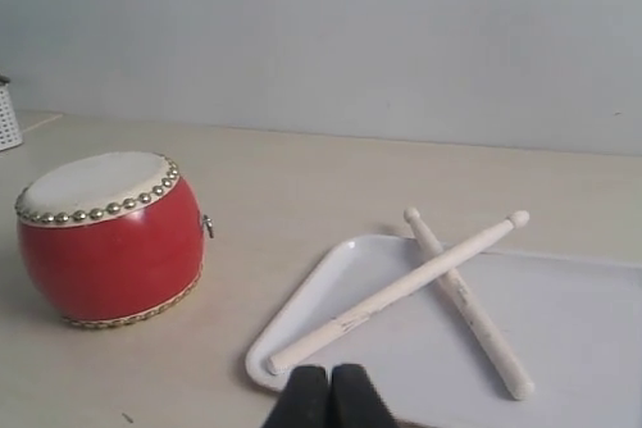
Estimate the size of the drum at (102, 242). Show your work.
Actual span ≈ 13.2 cm
Edges: (31, 278), (194, 197)
Apparent span = √((194 − 31)² + (278 − 197)²) = 182 px
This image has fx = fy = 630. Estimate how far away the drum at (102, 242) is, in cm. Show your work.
Distance from the camera = focal length × actual span / apparent span = 630 × 13.2 / 182 = 45.7 cm
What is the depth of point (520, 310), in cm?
44.8
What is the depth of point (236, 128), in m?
0.873
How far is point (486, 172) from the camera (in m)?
0.656
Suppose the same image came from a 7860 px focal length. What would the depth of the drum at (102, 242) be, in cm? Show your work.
Distance from the camera = focal length × actual span / apparent span = 7860 × 13.2 / 182 = 570.1 cm
